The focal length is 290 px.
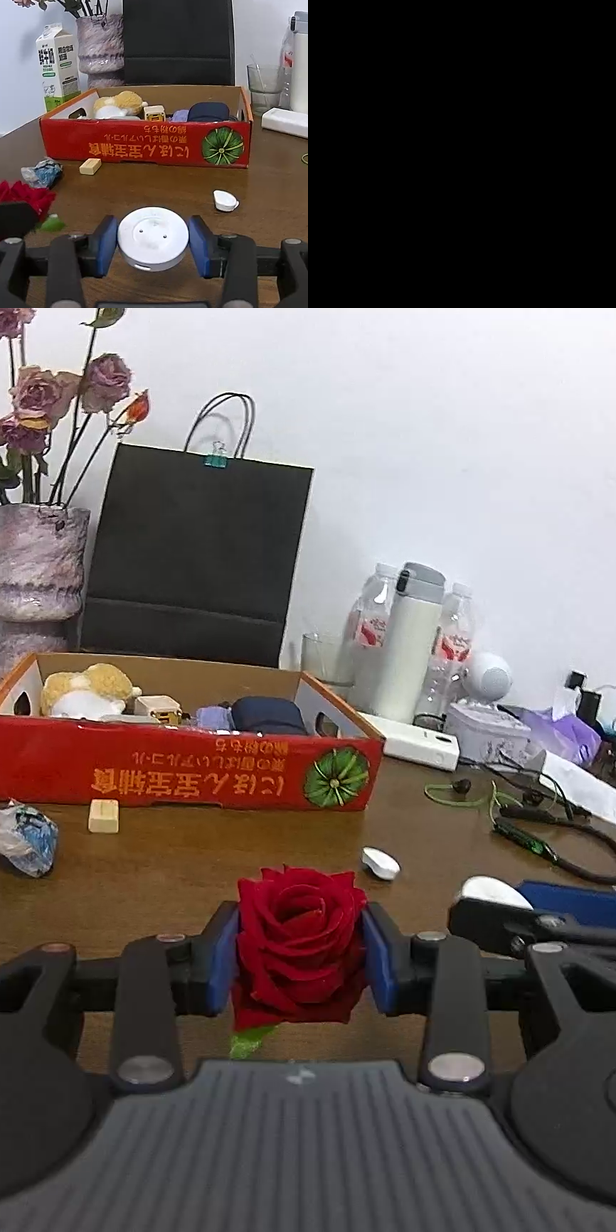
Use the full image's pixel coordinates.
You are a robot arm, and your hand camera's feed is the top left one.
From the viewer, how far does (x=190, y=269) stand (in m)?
0.246

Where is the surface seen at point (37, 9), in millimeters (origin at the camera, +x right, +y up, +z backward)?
(-383, 475, -826)

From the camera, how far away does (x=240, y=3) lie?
62.6 cm

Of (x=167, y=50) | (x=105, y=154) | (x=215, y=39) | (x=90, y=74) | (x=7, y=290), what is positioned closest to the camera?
(x=7, y=290)

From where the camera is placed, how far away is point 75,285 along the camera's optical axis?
65 mm

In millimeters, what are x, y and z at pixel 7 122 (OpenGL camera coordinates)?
(-593, 127, -1077)

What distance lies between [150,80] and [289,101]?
32.6cm

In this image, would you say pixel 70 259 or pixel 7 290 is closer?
pixel 7 290

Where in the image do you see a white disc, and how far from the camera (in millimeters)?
(153,243), 130 millimeters

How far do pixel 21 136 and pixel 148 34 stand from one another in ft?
1.210

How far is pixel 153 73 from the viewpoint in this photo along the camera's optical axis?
0.667 metres

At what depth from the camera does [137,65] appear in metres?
0.674

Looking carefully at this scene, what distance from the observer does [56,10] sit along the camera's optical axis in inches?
31.80

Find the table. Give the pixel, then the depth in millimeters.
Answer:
[291,224], 289 millimeters

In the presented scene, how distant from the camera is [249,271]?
0.072 meters

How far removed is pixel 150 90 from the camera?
2.021 feet

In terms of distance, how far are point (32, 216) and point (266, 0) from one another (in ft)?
2.260

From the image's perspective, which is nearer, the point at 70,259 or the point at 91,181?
the point at 70,259

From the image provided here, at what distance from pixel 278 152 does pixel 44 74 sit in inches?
22.64
